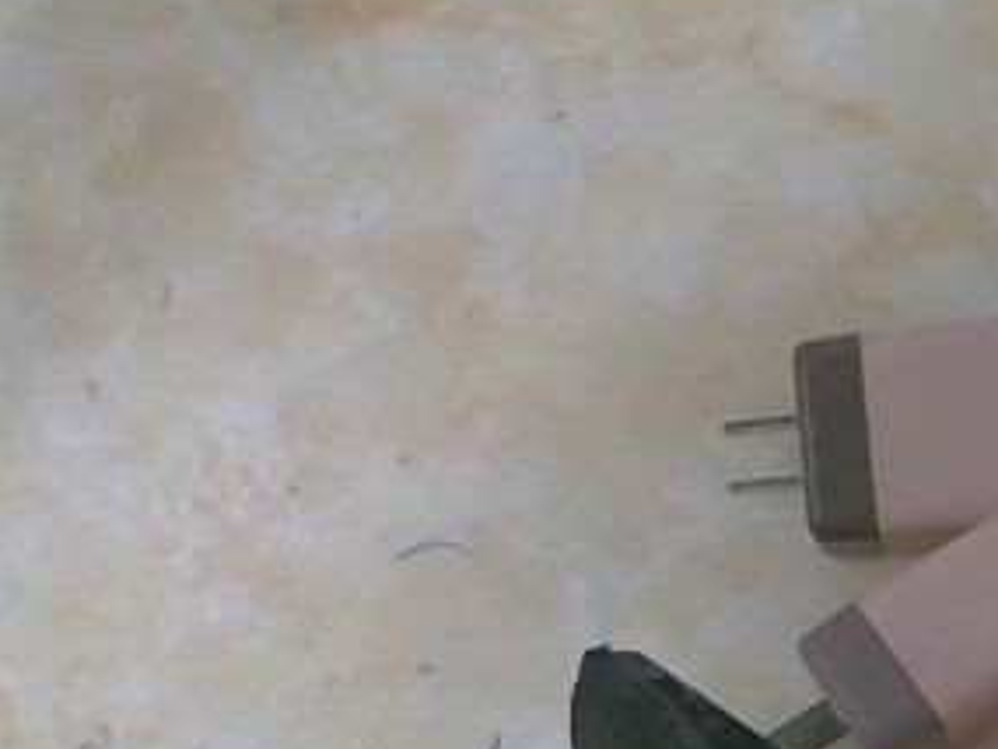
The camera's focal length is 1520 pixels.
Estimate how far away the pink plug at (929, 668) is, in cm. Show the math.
Actual size ≈ 2.8 cm
Edges: (881, 592), (969, 731)
Apparent size = √((969 − 881)² + (731 − 592)²) = 165 px
Distance = focal length × actual size / apparent size = 1520 × 2.8 / 165 = 25.8 cm
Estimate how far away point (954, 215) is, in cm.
31.8
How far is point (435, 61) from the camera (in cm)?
38.1
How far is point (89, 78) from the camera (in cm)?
42.9
